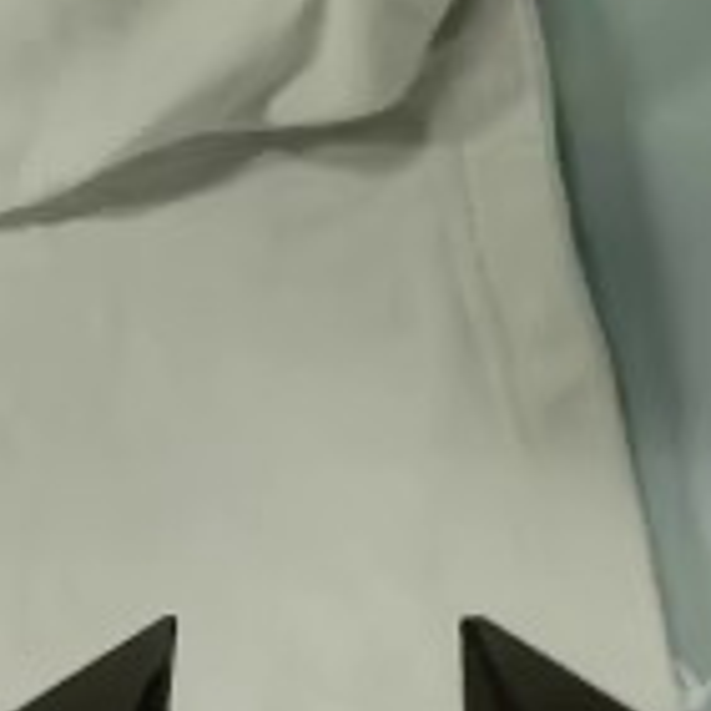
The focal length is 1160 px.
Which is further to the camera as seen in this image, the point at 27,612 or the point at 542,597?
the point at 27,612

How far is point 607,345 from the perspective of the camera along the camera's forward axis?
0.193 m

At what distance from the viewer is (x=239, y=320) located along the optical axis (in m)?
0.239

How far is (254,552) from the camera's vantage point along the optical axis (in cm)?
25.9

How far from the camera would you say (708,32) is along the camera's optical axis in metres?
0.168

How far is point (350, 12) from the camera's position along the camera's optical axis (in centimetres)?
19.9

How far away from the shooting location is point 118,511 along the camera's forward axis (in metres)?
0.283

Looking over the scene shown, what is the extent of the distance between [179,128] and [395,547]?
3.72 inches

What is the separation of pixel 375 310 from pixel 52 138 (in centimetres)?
8.6

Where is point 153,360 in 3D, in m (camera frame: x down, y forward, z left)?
(0.001, 0.258, 0.045)

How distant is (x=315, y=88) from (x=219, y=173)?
3.0cm

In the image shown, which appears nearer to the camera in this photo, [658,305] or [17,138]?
[658,305]

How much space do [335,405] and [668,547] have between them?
0.071m

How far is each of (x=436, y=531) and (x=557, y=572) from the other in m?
0.026

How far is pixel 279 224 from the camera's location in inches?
8.85

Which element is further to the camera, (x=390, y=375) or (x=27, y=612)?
(x=27, y=612)

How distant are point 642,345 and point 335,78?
0.232 feet

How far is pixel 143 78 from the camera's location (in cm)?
23.0

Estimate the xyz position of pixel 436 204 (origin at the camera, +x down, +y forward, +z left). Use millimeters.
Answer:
(-26, 204, -14)

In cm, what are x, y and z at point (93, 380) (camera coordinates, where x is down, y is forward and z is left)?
(0.6, 27.3, 6.2)

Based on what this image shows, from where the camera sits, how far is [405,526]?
232mm
